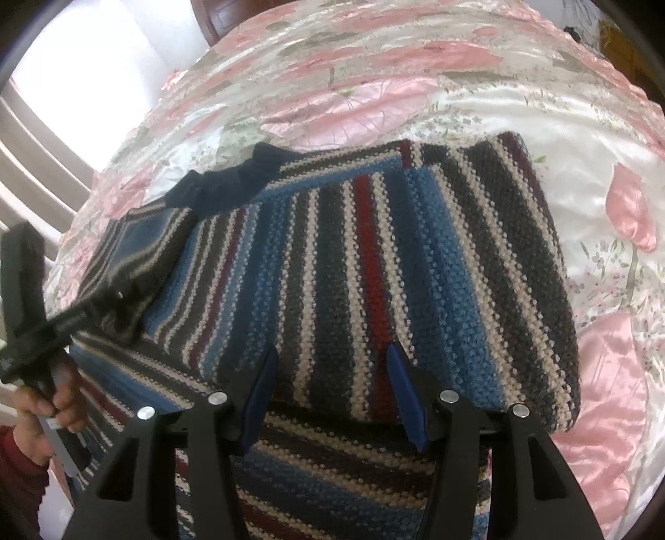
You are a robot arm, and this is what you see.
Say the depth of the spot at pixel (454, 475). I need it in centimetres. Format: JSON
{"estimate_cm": 4.2}
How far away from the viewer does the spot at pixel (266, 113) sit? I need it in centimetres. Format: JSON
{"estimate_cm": 28.3}
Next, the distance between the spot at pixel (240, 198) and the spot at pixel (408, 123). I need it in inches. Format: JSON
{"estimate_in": 6.7}
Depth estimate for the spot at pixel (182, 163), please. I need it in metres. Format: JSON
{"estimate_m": 0.303}
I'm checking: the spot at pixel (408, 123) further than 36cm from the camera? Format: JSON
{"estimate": false}
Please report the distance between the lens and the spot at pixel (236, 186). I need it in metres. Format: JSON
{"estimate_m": 0.231}
